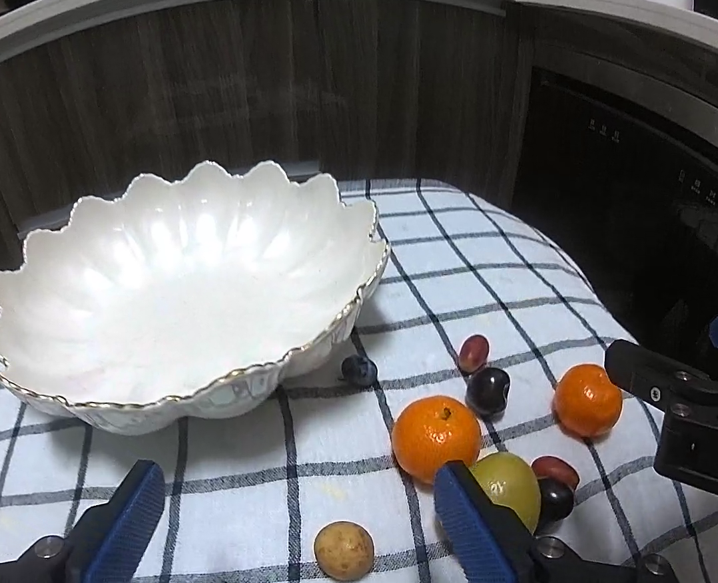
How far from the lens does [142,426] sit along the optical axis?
0.16 metres

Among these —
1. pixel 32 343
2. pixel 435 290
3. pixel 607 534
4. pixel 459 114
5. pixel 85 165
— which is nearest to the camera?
pixel 607 534

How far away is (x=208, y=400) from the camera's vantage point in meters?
0.16

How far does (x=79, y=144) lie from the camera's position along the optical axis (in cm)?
53.4

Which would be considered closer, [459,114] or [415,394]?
[415,394]

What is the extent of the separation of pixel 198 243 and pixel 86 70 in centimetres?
43.1

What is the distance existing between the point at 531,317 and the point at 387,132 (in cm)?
51.2

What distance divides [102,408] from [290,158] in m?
0.62

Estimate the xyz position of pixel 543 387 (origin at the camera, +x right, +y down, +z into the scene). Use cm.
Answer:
(12.3, 5.8, 24.5)

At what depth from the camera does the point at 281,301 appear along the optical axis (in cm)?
29.5

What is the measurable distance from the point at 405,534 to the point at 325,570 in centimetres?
4.4

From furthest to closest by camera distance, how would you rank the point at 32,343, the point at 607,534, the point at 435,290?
the point at 435,290 → the point at 32,343 → the point at 607,534

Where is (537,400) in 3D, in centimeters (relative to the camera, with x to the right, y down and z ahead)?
(11.5, 6.5, 23.7)

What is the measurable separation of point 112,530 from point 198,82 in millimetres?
654

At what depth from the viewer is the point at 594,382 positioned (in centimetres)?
20.8

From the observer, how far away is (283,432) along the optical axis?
0.21 meters

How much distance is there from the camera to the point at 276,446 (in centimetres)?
20.5

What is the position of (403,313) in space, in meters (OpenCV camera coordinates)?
(0.033, 0.016, 0.301)

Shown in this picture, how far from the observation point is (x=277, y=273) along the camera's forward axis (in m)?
0.32

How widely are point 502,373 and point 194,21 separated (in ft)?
2.05

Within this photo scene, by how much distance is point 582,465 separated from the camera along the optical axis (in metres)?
0.20

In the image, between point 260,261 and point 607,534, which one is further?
point 260,261
